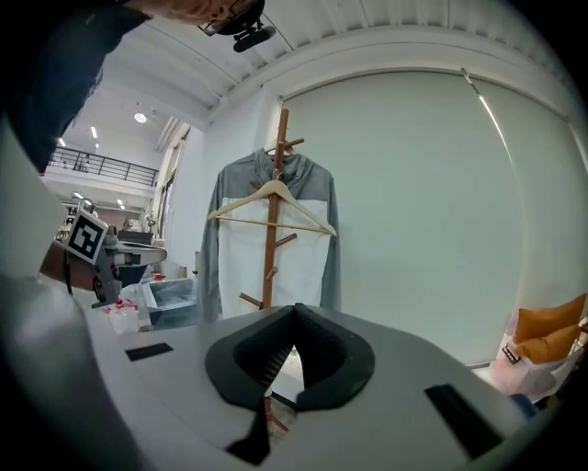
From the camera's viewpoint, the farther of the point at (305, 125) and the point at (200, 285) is the point at (305, 125).
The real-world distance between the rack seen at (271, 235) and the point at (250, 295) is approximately 0.262m.
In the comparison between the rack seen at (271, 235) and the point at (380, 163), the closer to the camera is the rack seen at (271, 235).
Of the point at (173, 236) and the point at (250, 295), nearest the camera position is the point at (250, 295).
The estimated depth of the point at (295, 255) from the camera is 0.493m.
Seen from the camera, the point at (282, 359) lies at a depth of 0.083m.
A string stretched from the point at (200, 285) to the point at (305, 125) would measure 1.236m.
